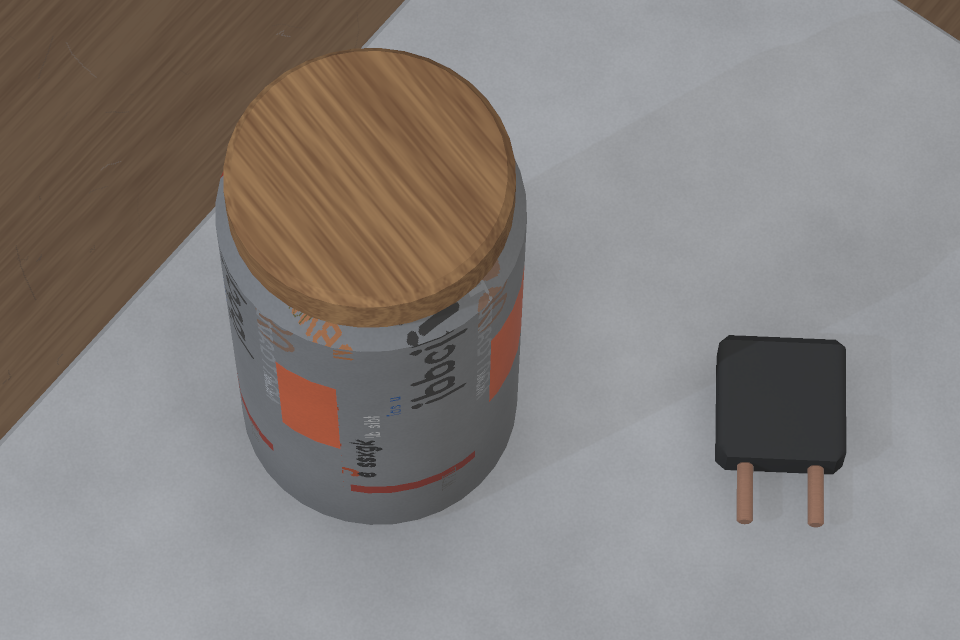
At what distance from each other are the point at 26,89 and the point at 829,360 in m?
0.92

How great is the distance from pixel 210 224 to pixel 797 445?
0.18m

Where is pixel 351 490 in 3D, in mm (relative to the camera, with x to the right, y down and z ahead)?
(-34, 44, 820)

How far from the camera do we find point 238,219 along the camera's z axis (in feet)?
2.40

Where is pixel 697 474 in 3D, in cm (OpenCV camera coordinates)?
(5.9, 4.2, 85.4)

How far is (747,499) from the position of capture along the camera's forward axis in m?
0.84

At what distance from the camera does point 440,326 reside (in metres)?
0.74

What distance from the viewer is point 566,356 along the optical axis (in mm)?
868

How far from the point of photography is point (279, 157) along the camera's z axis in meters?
0.74

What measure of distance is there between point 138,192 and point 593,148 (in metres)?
0.80

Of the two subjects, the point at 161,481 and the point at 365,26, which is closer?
the point at 161,481

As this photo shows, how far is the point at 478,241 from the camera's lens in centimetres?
72.9

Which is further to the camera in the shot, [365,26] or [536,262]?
[365,26]

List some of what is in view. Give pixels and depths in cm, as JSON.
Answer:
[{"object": "jar", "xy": [374, 283], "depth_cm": 72.4}]

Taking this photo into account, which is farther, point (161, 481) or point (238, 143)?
point (161, 481)

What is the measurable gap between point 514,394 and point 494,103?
0.11 metres

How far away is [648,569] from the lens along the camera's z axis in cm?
84.2

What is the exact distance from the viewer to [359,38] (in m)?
1.71
